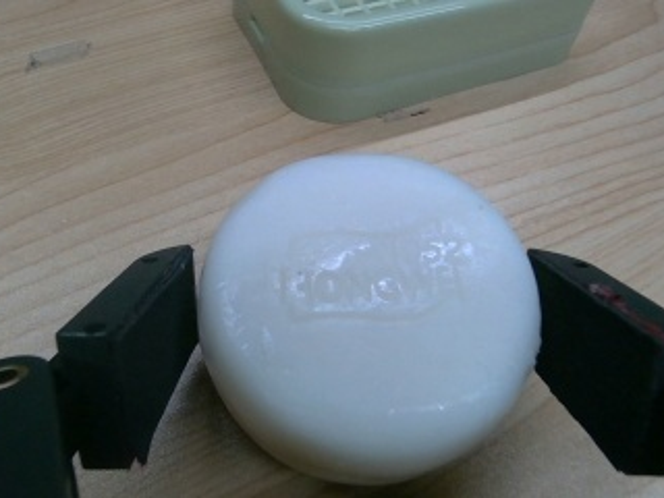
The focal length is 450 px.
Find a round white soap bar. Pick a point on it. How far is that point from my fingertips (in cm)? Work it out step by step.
Where the fingertips would meet: at (351, 279), depth ≈ 11.4 cm
Round white soap bar: at (370, 301), depth ≈ 7.5 cm
Ahead = object depth - fingertip depth = 7.5 - 11.4 = -3.9 cm
Right of the fingertips ≈ 0.0 cm
Down from the fingertips ≈ 0.1 cm
Distance = √(ahead² + right² + down²) = √((-3.9)² + 0.0² + 0.1²) = 3.9 cm
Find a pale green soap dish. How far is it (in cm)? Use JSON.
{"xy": [364, 57], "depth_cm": 13.1}
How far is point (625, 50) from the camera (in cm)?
18.2
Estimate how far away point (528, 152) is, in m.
0.15
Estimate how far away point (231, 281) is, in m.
0.08
